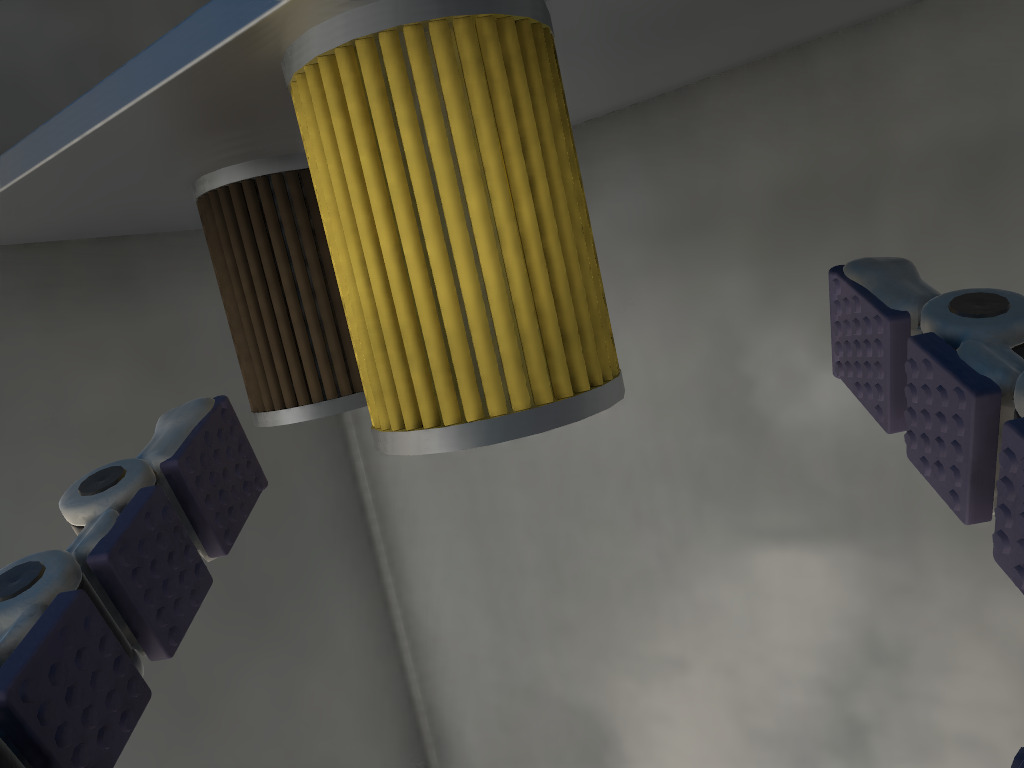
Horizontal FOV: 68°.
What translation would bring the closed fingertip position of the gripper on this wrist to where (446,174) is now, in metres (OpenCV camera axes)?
(-0.017, -0.046, 0.019)

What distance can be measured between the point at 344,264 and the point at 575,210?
58 mm

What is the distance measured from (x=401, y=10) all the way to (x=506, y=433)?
95mm

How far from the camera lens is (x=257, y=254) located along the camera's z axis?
0.953ft

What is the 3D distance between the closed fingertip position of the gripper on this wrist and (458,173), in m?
0.054

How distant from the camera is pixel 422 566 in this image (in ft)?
1.610

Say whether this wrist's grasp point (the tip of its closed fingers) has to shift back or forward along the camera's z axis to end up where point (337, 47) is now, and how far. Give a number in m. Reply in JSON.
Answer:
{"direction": "forward", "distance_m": 0.019}

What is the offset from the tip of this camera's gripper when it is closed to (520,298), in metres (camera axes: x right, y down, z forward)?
(-0.001, -0.019, 0.025)

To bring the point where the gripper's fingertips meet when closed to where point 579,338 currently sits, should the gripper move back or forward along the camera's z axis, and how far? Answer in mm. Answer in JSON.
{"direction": "forward", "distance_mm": 32}

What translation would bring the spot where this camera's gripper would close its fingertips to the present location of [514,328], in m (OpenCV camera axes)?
(-0.002, -0.012, 0.024)

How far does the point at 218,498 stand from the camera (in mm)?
141

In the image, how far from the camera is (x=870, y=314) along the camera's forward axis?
12.3 cm

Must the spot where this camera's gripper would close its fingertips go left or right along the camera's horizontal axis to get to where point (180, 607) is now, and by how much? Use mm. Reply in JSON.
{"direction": "left", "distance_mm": 56}

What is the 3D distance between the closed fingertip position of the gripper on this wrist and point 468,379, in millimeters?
28

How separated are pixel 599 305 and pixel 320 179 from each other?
0.075 meters

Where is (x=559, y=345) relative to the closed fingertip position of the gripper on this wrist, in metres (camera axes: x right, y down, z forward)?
(0.008, -0.009, 0.029)

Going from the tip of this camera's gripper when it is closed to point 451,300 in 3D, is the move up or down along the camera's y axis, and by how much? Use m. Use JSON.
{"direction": "up", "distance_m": 0.019}

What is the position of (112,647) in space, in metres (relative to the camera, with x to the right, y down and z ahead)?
(-0.056, 0.037, 0.106)

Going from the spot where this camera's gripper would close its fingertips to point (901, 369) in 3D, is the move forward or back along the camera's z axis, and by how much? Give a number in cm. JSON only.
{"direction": "back", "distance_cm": 2.9}

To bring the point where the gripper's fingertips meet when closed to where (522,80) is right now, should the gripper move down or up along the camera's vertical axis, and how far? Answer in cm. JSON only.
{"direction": "up", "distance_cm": 6.9}
